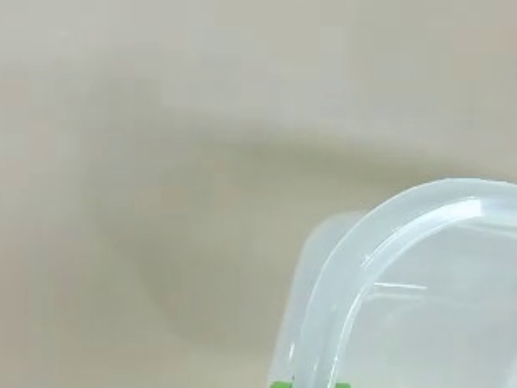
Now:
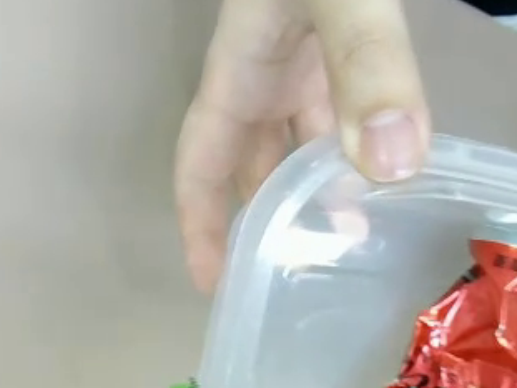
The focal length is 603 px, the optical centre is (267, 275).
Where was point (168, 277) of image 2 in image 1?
[229, 25]
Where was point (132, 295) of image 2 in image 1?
[186, 48]
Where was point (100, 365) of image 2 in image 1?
[152, 135]
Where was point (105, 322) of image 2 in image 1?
[155, 82]
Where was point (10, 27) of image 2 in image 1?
out of view
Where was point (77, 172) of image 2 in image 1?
out of view
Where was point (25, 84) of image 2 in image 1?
out of view
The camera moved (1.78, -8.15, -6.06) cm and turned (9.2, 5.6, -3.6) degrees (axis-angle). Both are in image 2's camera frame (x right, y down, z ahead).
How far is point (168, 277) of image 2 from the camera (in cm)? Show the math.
In image 1: (229, 25)
Lens distortion: too large to triangulate
Depth by eye ~ 36.2 cm
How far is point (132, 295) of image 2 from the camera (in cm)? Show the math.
In image 1: (186, 48)
Lens distortion: too large to triangulate
Depth by eye ~ 35.6 cm
